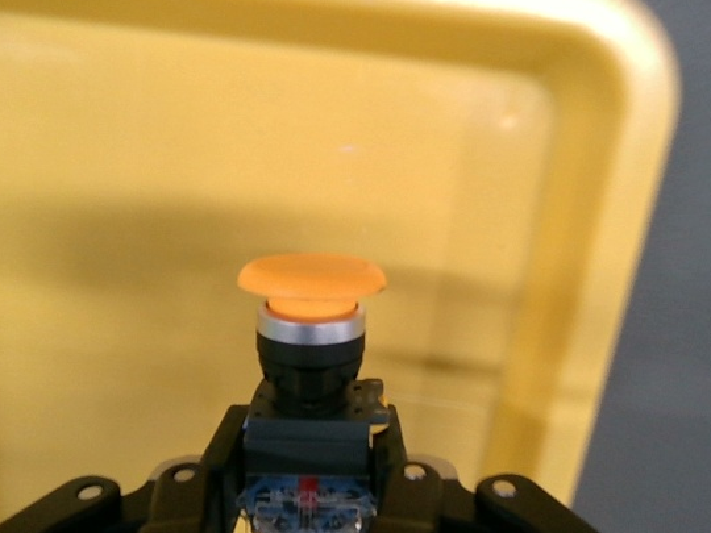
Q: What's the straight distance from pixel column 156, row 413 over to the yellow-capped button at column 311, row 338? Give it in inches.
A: 4.5 inches
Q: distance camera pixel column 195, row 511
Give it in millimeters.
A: 100 millimeters
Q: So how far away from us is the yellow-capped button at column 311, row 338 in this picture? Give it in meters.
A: 0.126 meters
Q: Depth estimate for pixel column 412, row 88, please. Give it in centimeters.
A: 17.2 centimeters
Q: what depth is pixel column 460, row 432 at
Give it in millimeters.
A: 204 millimeters
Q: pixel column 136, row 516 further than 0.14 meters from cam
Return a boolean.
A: False
